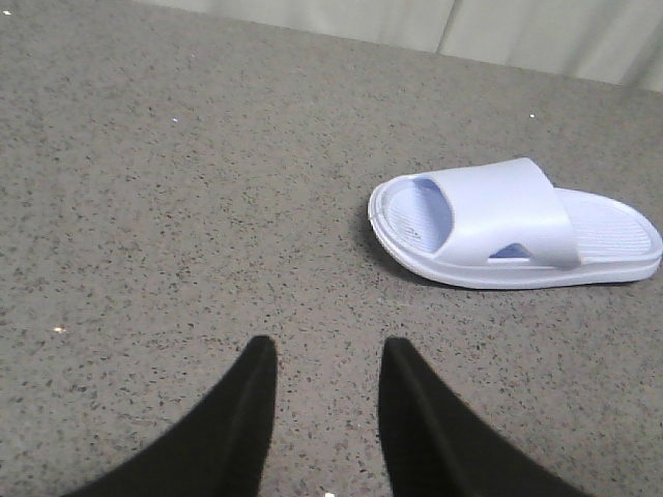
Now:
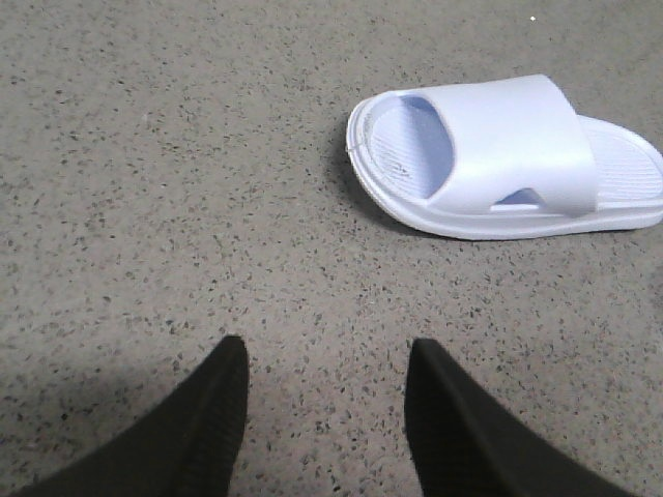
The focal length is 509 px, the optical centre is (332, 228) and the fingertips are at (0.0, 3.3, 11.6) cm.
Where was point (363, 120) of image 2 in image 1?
[381, 196]
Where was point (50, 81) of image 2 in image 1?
[152, 178]
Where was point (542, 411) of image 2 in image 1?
[541, 426]
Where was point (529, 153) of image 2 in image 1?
[514, 215]
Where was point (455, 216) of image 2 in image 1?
[458, 267]
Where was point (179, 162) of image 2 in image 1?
[243, 231]
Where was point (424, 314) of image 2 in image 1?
[436, 345]
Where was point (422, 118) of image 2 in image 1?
[431, 195]
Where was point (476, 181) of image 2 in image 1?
[472, 238]
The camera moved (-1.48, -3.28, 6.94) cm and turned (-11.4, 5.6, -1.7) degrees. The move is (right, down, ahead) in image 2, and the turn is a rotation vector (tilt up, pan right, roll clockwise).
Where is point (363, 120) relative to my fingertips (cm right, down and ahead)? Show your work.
Match in image 1: (381, 196)
Lens distortion: small
Corrected for the turn = (381, 196) rotated by (11.4, -5.6, 1.7) degrees = (334, 93)
Shift in x = 334 − 363 = -29 px
Pixels from centre = 334 − 332 = 2 px
Depth = (focal length × move right − pixels from centre × move ahead) / shift = (509 × (-1.48) − 2 × 6.94) / (-29) = (-753.32 − 13.88) / (-29) = -767.2 / (-29) = 26.5 cm
Right of the camera = (x − centre x) × depth / focal length = (363 − 332) × 26.5 / 509 = 1.6 cm
Down from the camera = (y − centre y) × depth / focal length = (120 − 228) × 26.5 / 509 = -5.6 cm
Offset = (right, down, depth) − fingertips = (1.6, -5.6, 26.5) − (0.0, 3.3, 11.6) = (1.6, -8.9, 14.9) cm
Is that point where the fingertips would close? no
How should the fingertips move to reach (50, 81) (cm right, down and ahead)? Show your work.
Match in image 1: (152, 178)
Lens distortion: small
Corrected for the turn = (152, 178) rotated by (11.4, -5.6, 1.7) degrees = (88, 61)
Shift in x = 88 − 50 = 38 px
Pixels from centre = 88 − 332 = -244 px
Depth = (focal length × move right − pixels from centre × move ahead) / shift = (509 × (-1.48) − (-244) × 6.94) / 38 = (-753.32 − (-1693.36)) / 38 = 940.04 / 38 = 24.7 cm
Right of the camera ≈ -13.5 cm
Down from the camera ≈ -7.0 cm
Offset = (right, down, depth) − fingertips = (-13.5, -7.0, 24.7) − (0.0, 3.3, 11.6) = (-13.5, -10.3, 13.1) cm
Is that point where the fingertips would close? no
